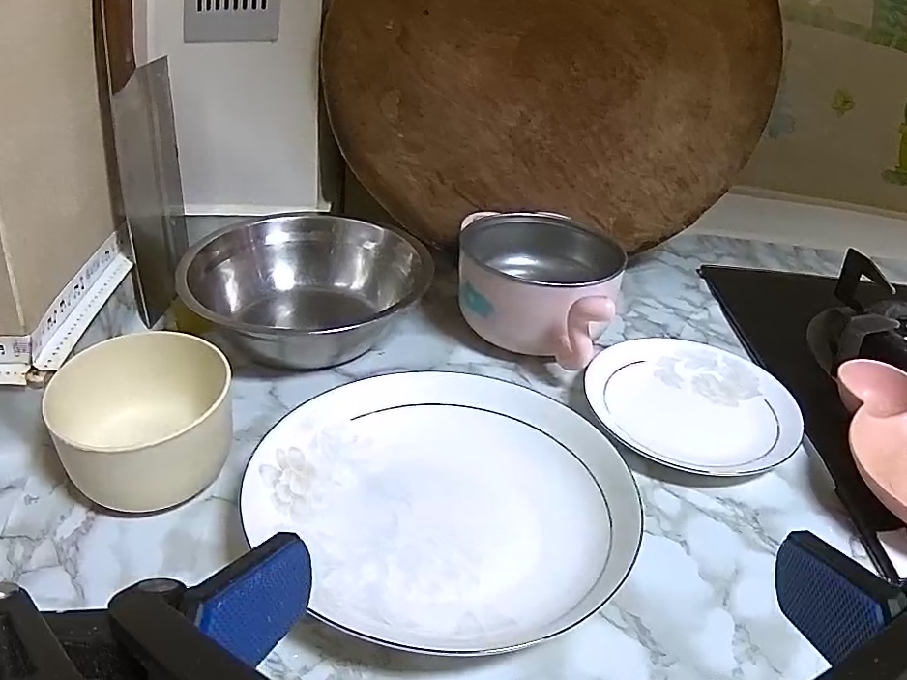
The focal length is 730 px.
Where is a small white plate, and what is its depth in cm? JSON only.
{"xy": [694, 405], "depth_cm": 51.7}
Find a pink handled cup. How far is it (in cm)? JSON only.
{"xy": [540, 292], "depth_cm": 48.8}
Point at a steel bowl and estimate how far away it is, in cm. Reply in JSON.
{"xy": [307, 287], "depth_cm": 55.1}
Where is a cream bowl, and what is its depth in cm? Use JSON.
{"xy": [136, 418], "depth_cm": 41.5}
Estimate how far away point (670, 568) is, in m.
0.384
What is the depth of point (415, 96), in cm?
53.6
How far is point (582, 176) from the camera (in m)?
0.605
